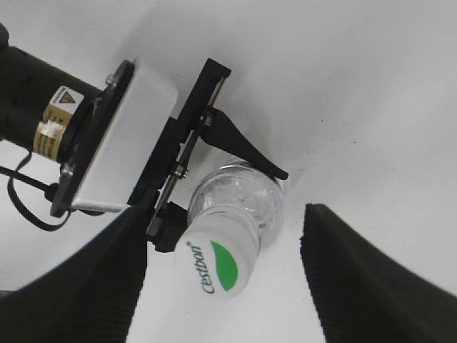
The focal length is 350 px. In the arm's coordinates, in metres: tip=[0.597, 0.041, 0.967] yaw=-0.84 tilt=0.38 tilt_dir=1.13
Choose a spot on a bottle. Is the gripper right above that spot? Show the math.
Bottle: at (243, 196)
Where the gripper would land: (235, 213)
Offset right in the picture: about -0.001 m
Offset up in the picture: about -0.001 m
Picture right, in the arm's axes = (cos(yaw), sin(yaw)) = (cos(-0.84), sin(-0.84)) = (0.667, -0.745)
Picture up, in the arm's axes = (-sin(yaw), cos(yaw)) = (0.745, 0.667)
Move = offset right * picture right + offset up * picture up = -0.001 * (0.667, -0.745) + (-0.001) * (0.745, 0.667) = (-0.001, 0.000) m
Target = tip + move = (0.597, 0.041) + (-0.001, 0.000) = (0.596, 0.041) m
Length of the move = sqrt((-0.001)^2 + 0.000^2) = 0.001 m
Lined up (within 0.02 m)? 0.001 < 0.02, so yes
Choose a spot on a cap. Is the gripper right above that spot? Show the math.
Cap: at (216, 266)
Where the gripper would land: (235, 213)
Offset right in the picture: about -0.006 m
Offset up in the picture: about -0.017 m
Picture right, in the arm's axes = (cos(yaw), sin(yaw)) = (cos(-0.84), sin(-0.84)) = (0.667, -0.745)
Picture up, in the arm's axes = (-sin(yaw), cos(yaw)) = (0.745, 0.667)
Move = offset right * picture right + offset up * picture up = -0.006 * (0.667, -0.745) + (-0.017) * (0.745, 0.667) = (-0.017, -0.007) m
Target = tip + move = (0.597, 0.041) + (-0.017, -0.007) = (0.580, 0.034) m
Length of the move = sqrt((-0.017)^2 + (-0.007)^2) = 0.018 m
Lined up (within 0.02 m)? 0.018 < 0.02, so yes
